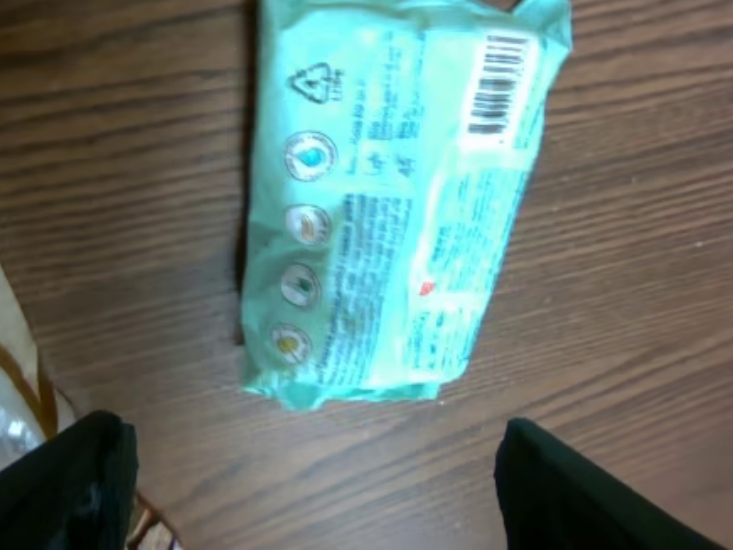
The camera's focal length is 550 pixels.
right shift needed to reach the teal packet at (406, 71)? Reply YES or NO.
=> YES
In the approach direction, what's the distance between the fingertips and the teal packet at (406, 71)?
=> Approximately 6.1cm.
